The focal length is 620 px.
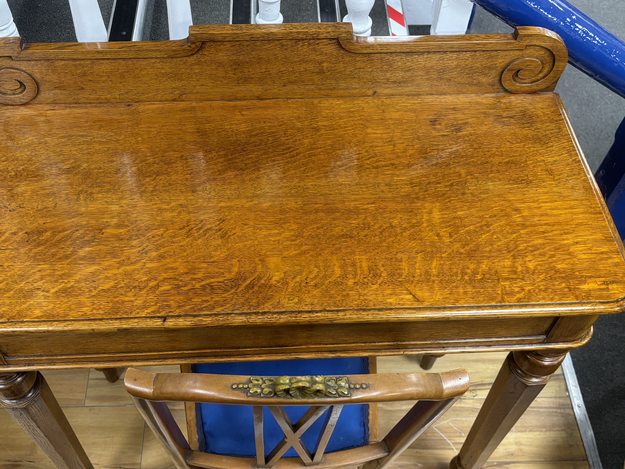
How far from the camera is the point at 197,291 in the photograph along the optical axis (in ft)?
3.20

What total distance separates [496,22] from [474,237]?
2.28 metres

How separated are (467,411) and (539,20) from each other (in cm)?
110

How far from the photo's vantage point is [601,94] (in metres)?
2.83

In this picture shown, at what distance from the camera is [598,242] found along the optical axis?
1071mm

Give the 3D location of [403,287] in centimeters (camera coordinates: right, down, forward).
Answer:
(15, 8, 100)

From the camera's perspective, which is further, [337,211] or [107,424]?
[107,424]

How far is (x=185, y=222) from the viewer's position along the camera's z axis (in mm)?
1057

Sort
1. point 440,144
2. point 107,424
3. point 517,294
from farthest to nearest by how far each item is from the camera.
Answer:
1. point 107,424
2. point 440,144
3. point 517,294

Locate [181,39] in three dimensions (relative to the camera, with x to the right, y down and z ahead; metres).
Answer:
(-0.26, -0.39, 1.27)

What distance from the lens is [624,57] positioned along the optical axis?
1326 millimetres

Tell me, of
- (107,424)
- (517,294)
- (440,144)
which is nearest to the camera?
(517,294)

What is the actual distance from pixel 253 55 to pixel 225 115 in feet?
0.41

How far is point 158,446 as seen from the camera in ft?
5.66

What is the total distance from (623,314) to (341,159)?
1.50 metres

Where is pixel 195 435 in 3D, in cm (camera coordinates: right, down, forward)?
(-24, 41, 124)

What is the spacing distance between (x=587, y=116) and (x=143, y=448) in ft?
7.32

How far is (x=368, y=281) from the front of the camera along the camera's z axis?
1002mm

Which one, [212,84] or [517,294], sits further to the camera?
[212,84]

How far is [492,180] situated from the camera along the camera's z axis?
3.76ft

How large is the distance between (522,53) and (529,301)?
0.51 m

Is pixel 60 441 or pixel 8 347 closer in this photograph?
pixel 8 347

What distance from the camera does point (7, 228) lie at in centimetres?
103
